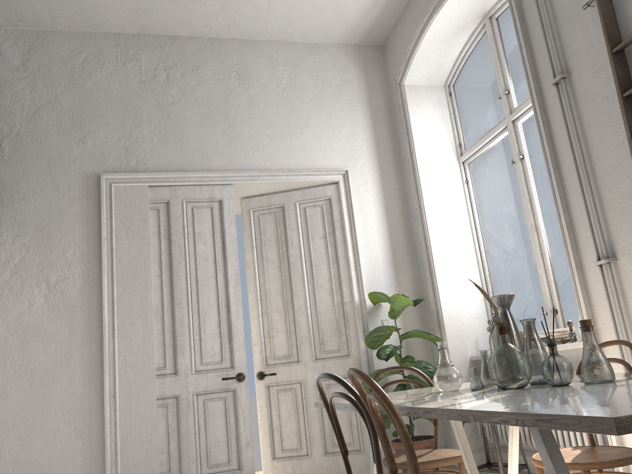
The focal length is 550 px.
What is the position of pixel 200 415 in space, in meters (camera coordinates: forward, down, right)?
(4.74, 1.51, -1.00)

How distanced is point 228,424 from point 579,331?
293cm

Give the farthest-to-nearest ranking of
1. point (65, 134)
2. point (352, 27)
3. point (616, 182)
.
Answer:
point (352, 27), point (65, 134), point (616, 182)

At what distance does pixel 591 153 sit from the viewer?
319 cm

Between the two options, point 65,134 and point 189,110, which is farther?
point 189,110

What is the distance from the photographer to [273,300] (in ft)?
17.9

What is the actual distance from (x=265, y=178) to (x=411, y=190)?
1495 mm

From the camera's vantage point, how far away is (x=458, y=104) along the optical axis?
5594 mm

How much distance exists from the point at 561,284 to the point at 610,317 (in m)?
1.21

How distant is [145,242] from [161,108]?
4.47 ft

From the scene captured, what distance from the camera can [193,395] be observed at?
4.74 m

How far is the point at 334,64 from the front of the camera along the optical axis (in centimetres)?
595

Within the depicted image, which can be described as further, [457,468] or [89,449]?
[457,468]

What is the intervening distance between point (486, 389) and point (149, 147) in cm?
404

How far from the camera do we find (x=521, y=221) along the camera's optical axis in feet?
15.4

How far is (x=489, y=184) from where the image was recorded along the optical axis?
5.13 m

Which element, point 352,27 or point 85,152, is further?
point 352,27

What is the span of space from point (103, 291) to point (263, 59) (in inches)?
113

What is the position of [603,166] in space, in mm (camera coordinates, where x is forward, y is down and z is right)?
(3104, -424, 1633)

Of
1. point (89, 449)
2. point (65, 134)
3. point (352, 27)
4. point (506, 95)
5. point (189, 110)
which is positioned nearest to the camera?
point (89, 449)

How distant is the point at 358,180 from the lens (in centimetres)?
565

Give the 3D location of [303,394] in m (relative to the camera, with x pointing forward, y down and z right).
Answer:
(5.19, 1.45, -0.12)

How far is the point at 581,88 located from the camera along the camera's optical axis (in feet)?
10.6
